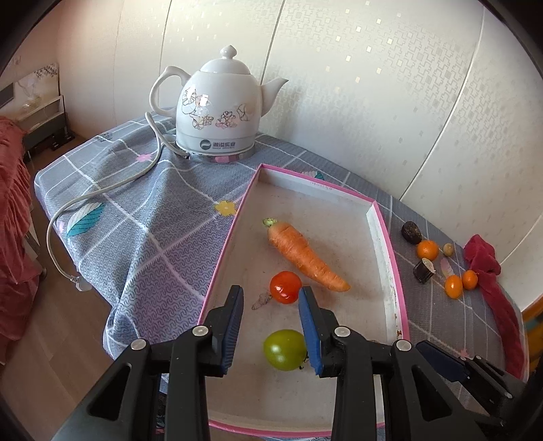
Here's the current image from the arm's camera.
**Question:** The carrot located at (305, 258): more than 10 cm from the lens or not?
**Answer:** yes

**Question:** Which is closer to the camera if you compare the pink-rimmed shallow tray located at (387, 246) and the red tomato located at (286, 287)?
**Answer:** red tomato

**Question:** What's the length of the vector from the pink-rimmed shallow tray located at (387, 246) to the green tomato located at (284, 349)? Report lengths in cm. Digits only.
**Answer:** 18.6

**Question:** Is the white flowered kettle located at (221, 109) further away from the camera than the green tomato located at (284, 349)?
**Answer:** yes

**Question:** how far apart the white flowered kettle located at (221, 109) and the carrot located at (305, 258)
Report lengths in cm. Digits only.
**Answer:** 23.8

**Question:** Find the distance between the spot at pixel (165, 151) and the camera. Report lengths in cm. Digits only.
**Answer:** 30.0

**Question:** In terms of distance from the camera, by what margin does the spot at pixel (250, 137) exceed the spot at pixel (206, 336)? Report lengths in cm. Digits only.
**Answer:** 25.6

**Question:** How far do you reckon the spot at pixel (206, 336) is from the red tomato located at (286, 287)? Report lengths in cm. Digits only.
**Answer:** 10.9

